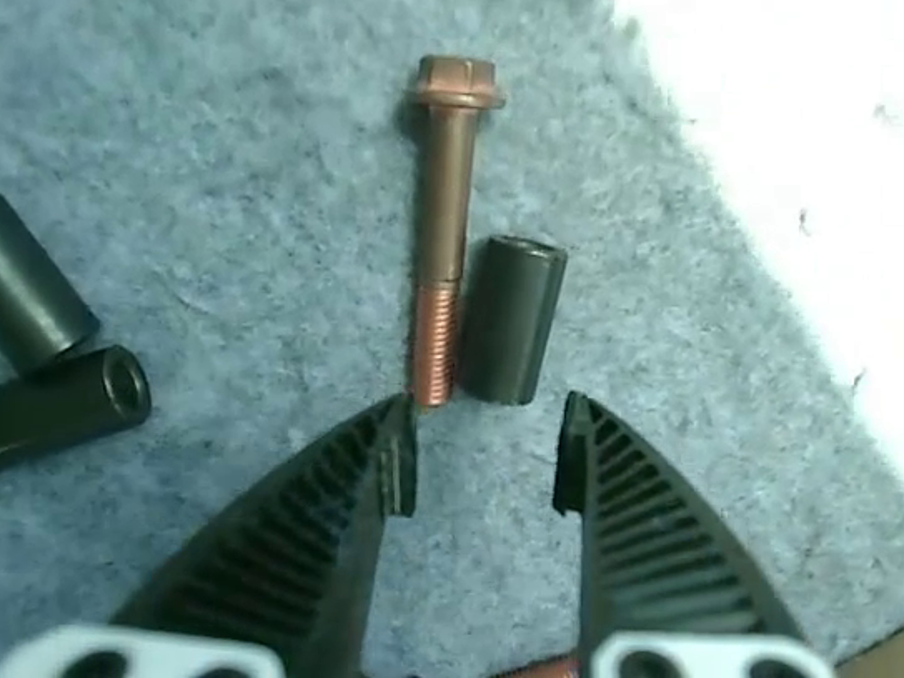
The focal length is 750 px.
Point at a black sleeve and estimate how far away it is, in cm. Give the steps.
Location: (513, 315)
Endpoints: (486, 402), (526, 240)
Size in pixels = √((526 − 486)² + (402 − 240)²) = 167 px
True size ≈ 3.6 cm
Depth = focal length × true size ÷ size in pixels = 750 × 3.6 ÷ 167 = 16.2 cm
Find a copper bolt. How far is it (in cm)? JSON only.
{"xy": [442, 229], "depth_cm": 15.9}
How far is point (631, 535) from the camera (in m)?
0.093
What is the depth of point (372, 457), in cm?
11.1
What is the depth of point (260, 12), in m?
0.155
